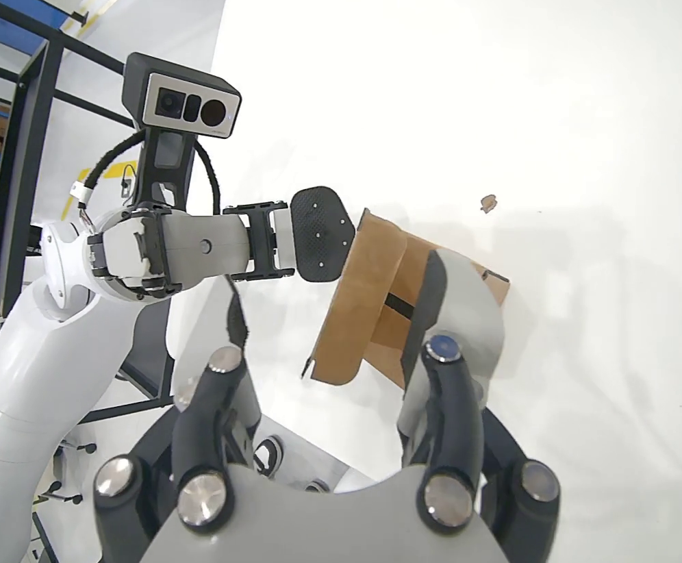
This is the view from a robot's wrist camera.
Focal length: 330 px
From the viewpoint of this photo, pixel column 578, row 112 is 22 cm away.
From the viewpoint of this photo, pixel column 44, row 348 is 26 cm away.
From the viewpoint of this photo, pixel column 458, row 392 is 7 cm away.
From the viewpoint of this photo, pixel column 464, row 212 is 26 cm away.
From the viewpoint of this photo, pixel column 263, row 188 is 39 cm away.
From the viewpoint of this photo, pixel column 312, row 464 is 102 cm away.
